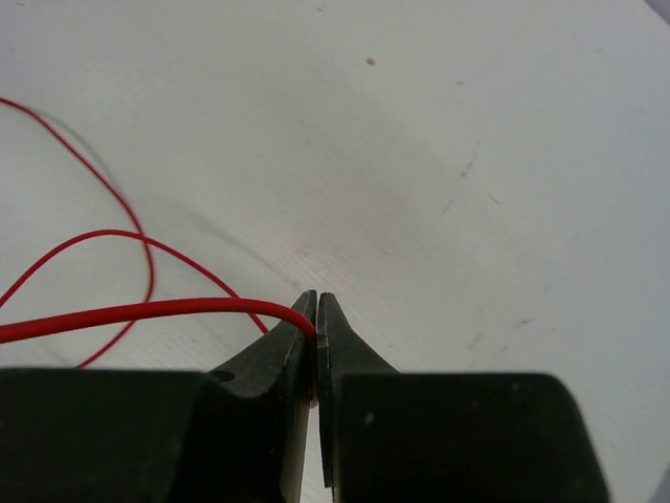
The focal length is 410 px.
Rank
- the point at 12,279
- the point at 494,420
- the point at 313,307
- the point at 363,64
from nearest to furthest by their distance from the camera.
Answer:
the point at 494,420, the point at 313,307, the point at 12,279, the point at 363,64

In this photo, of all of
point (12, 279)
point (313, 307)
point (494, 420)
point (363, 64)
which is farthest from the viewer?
point (363, 64)

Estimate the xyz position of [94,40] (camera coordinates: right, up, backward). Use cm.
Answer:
(-17.2, 15.5, -28.9)

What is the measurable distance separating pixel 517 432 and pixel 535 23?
399mm

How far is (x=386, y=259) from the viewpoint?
0.304m

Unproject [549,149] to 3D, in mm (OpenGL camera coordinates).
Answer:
(173, 88, -329)

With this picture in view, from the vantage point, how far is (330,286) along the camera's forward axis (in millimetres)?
297

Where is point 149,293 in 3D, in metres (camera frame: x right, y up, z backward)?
(-0.128, -0.025, -0.280)

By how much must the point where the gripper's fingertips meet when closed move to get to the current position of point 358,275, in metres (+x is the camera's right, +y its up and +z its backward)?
(0.023, 0.004, -0.151)

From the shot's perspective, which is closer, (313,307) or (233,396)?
(233,396)

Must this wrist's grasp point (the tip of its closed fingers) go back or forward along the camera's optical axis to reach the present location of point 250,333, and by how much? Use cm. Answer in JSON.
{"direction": "forward", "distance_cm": 13.8}

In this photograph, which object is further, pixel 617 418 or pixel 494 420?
pixel 617 418

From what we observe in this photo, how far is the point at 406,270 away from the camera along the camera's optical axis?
305 millimetres

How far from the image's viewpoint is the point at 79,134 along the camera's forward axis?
11.13 inches

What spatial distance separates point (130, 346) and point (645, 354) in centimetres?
39.2

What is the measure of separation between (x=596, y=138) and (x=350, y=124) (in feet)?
0.678

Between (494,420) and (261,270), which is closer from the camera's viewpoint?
(494,420)

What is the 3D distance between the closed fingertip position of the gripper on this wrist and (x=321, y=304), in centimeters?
1.6

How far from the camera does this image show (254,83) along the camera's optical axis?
0.302 meters

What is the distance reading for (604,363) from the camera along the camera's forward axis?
32.1cm

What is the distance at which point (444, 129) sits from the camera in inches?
12.55

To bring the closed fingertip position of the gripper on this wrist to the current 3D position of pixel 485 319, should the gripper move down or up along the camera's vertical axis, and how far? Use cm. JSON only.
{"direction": "down", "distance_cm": 3.0}

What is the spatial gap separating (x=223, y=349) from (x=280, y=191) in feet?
0.389

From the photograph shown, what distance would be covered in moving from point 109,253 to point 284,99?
0.166m

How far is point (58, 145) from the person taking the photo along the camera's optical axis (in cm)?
28.0

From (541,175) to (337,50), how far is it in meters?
0.189

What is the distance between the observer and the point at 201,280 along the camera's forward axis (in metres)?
0.286
